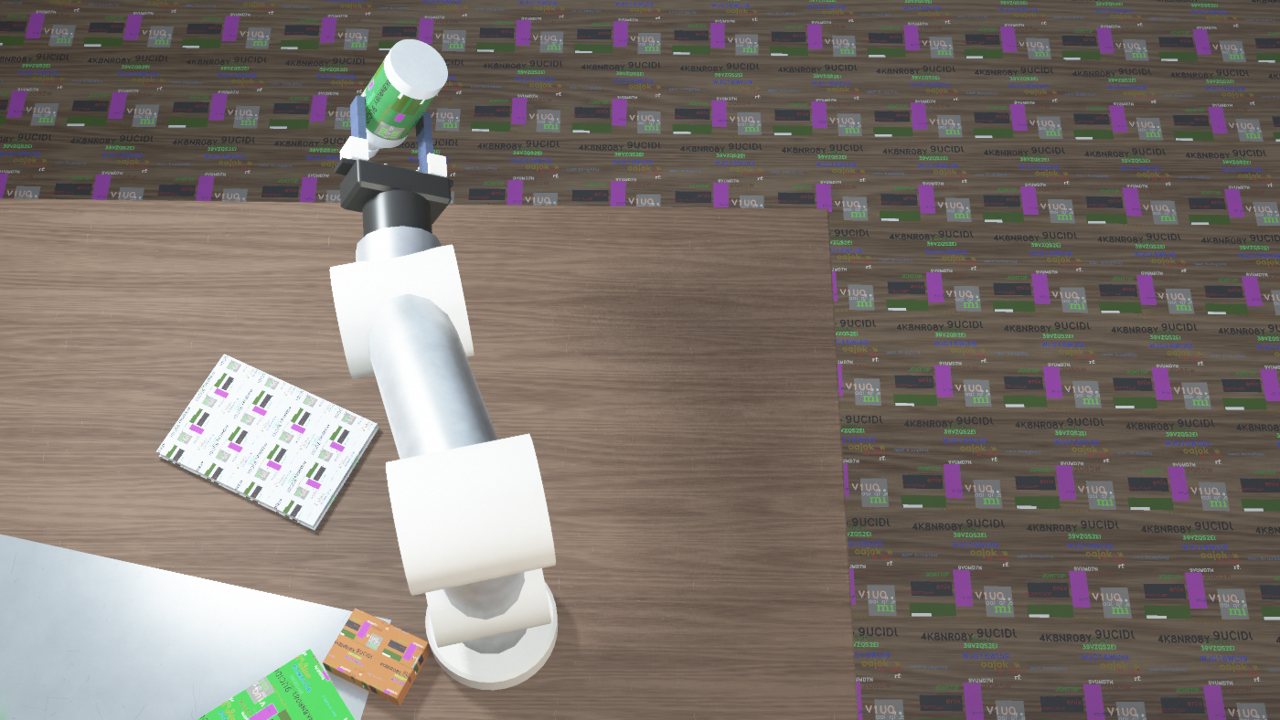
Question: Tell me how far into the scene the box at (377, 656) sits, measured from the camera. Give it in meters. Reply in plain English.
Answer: From the lens, the box at (377, 656) is about 1.76 m away.

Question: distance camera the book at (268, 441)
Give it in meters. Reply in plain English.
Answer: The book at (268, 441) is at a depth of 1.89 m.

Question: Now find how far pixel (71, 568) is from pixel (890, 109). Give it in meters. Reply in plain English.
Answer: Taking depth into account, pixel (890, 109) and pixel (71, 568) are 2.02 m apart.

